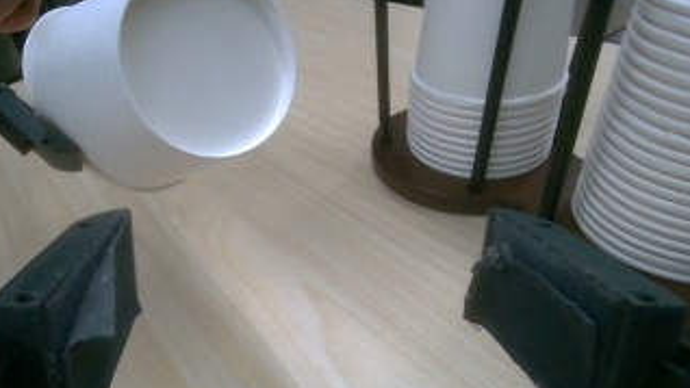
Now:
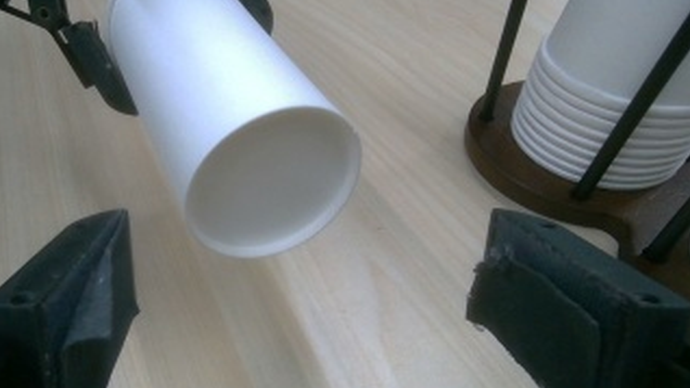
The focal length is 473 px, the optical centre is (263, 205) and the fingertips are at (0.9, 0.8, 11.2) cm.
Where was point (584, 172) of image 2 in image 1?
[472, 168]
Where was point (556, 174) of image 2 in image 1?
[451, 175]
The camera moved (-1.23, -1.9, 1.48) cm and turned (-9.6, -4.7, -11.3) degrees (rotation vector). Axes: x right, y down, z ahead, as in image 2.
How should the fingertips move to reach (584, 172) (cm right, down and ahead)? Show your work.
Same point in image 1: (472, 168)
Lens distortion: small
Without the rotation = (472, 168) rotated by (9.6, 4.7, 11.3) degrees = (537, 133)
Shift in x = 537 − 584 = -47 px
Pixels from centre = 537 − 263 = 274 px
Depth = (focal length × move right − pixels from centre × move ahead) ÷ shift = (473 × (-1.23) − 274 × 1.48) ÷ (-47) = (-581.79 − 405.52) ÷ (-47) = -987.31 ÷ (-47) = 21.0 cm
Right of the camera ≈ 14.4 cm
Down from the camera ≈ -1.5 cm
From the fingertips = (right, down, depth) − fingertips = (14.4, -1.5, 21.0) − (0.9, 0.8, 11.2) = (13.5, -2.3, 9.8) cm
Is that point where the fingertips would close? no
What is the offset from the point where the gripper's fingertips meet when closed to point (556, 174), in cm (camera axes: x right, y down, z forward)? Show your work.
Same point in image 1: (451, 175)
Lens distortion: small
Without the rotation = (451, 175) rotated by (9.6, 4.7, 11.3) degrees = (512, 136)
Shift in x = 512 − 556 = -44 px
Pixels from centre = 512 − 263 = 249 px
Depth = (focal length × move right − pixels from centre × move ahead) ÷ shift = (473 × (-1.23) − 249 × 1.48) ÷ (-44) = (-581.79 − 368.52) ÷ (-44) = -950.31 ÷ (-44) = 21.6 cm
Right of the camera = (x − centre x) × depth ÷ focal length = (556 − 263) × 21.6 ÷ 473 = 13.4 cm
Down from the camera = (y − centre y) × depth ÷ focal length = (174 − 205) × 21.6 ÷ 473 = -1.4 cm
From the fingertips = (right, down, depth) − fingertips = (13.4, -1.4, 21.6) − (0.9, 0.8, 11.2) = (12.5, -2.2, 10.4) cm
Is that point where the fingertips would close? no
